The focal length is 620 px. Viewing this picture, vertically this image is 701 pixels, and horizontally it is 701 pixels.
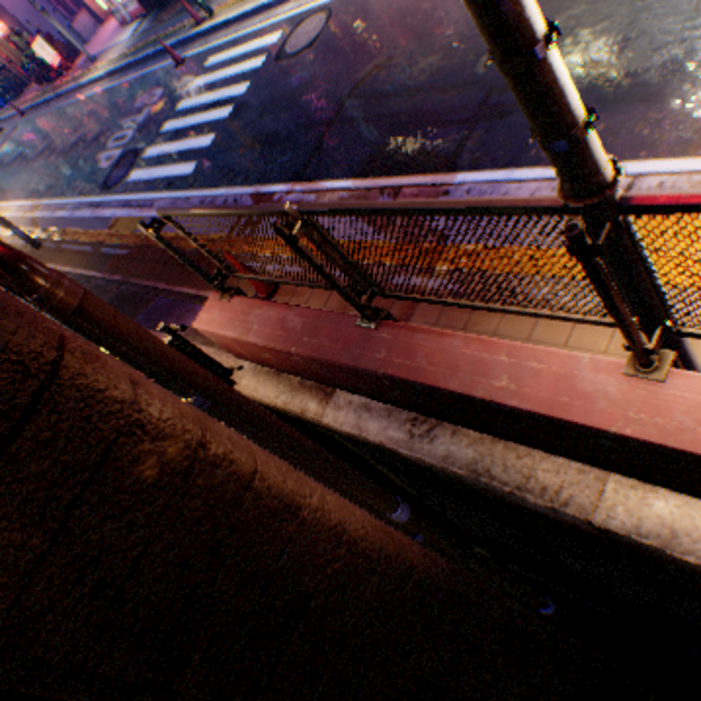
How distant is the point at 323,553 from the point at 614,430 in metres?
1.83

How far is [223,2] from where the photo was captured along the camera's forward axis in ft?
57.1

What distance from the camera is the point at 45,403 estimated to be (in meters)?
2.37

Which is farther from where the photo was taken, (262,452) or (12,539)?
(262,452)

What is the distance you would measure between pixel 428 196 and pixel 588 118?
528 cm

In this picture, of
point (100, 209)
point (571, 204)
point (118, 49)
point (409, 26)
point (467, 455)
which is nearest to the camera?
point (571, 204)

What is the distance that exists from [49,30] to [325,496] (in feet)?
99.3

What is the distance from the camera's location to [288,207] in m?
4.73

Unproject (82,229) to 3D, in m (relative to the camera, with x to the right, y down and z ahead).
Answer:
(-6.46, -2.91, 14.67)

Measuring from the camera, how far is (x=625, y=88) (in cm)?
684

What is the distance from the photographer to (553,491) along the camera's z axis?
4.55 m

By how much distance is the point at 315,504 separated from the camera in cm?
352

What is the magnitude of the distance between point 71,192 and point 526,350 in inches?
667

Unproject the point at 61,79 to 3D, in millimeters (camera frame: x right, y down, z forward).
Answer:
(-12951, -12103, 27214)

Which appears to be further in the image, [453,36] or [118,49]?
[118,49]

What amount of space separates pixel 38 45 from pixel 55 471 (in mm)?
29095

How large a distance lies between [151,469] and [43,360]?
689mm

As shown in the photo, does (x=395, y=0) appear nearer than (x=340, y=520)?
No

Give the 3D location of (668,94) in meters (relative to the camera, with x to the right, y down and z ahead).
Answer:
(3.16, -2.56, 6.45)

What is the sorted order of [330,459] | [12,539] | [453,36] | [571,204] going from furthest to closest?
[453,36] → [330,459] → [571,204] → [12,539]

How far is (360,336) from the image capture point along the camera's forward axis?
17.7 ft

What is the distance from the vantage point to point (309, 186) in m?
9.75

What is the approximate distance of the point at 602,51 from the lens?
7.37 m
